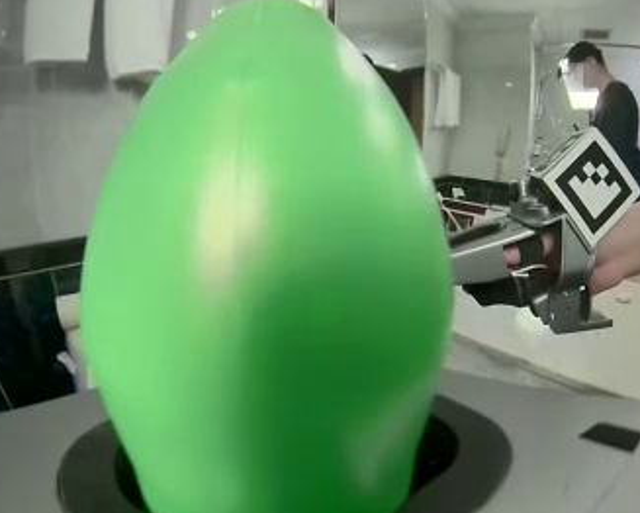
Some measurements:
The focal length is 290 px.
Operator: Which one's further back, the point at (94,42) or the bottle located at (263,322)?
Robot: The point at (94,42).
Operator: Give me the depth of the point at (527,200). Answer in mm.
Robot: Approx. 235 mm.
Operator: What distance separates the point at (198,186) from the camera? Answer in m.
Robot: Approx. 0.048 m.
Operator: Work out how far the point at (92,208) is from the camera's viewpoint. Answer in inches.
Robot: Approx. 22.8 in.
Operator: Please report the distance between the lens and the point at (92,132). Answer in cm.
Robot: Approx. 51.7 cm.
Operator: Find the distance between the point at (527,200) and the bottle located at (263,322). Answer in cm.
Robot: Approx. 27.4 cm.
